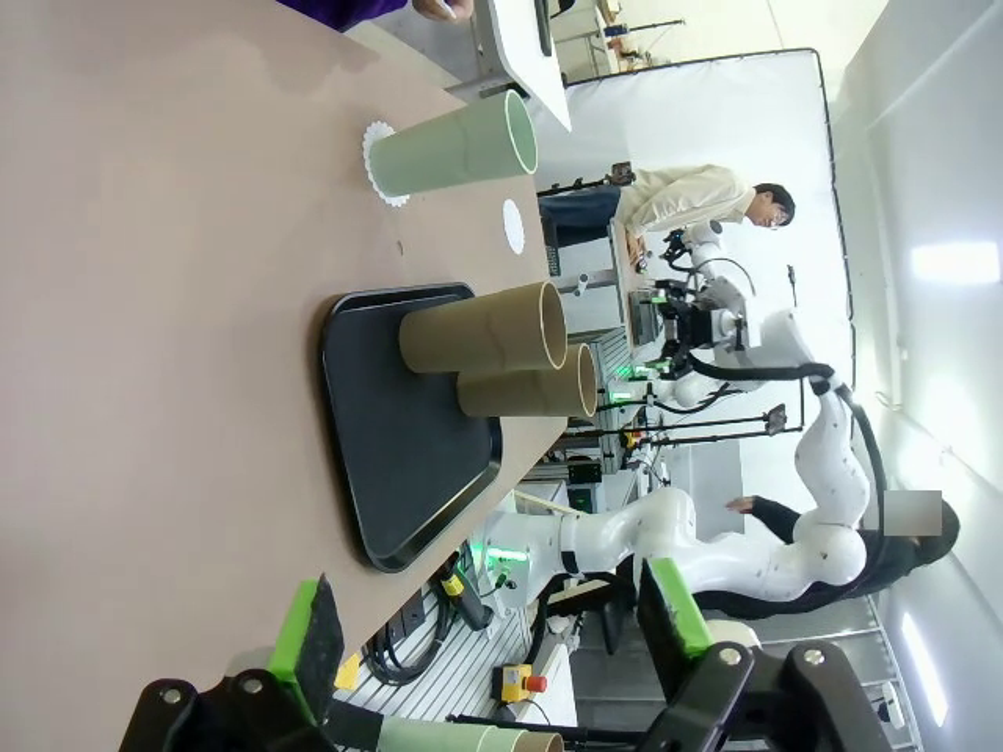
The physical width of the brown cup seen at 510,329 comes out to 0.073 m.
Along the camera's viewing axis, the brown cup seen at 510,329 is 0.519 m out.
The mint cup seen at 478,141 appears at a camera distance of 0.500 m.
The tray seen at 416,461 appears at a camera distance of 0.590 m.
